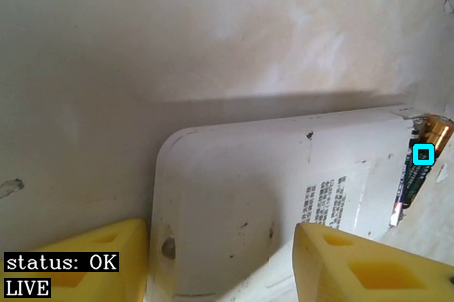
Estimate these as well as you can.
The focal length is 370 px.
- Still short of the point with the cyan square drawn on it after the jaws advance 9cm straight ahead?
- No
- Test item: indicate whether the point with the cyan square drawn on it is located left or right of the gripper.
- Right
